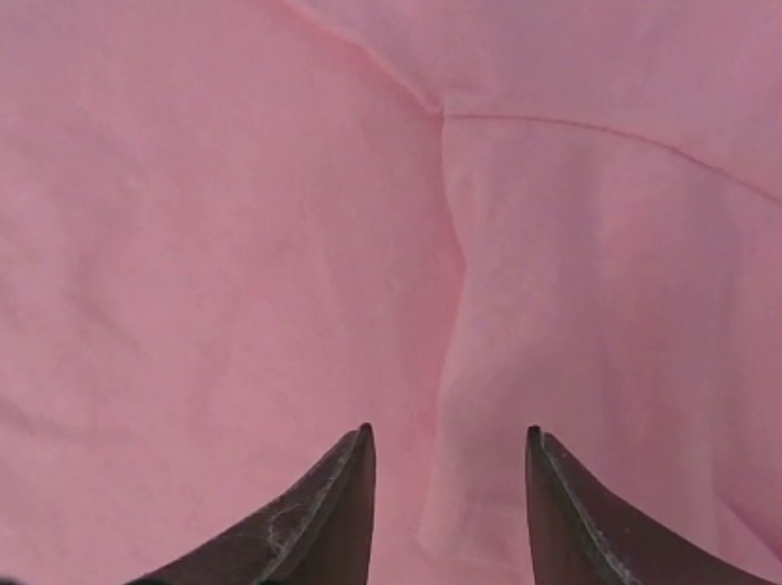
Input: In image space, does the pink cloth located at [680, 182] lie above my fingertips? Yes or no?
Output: Yes
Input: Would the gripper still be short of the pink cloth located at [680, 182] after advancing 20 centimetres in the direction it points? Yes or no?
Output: No
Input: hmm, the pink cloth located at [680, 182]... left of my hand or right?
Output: Right
